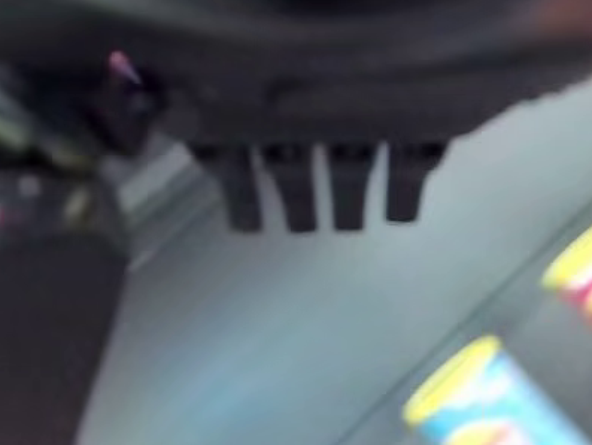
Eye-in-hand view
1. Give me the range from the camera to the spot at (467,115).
Maybe 2.6 in.
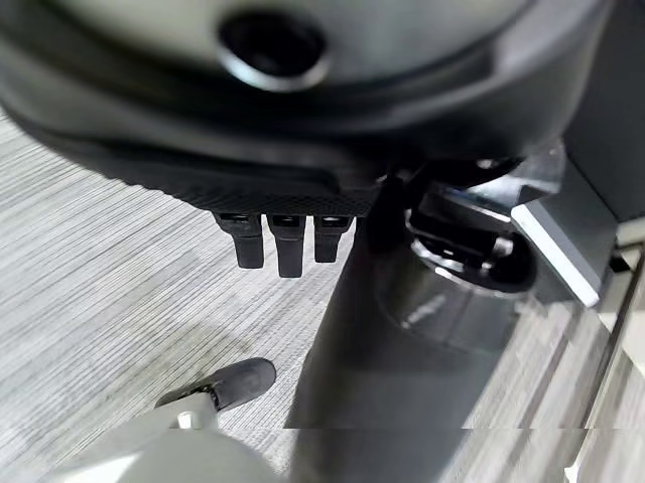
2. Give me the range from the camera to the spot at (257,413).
Maybe 23.0 in.
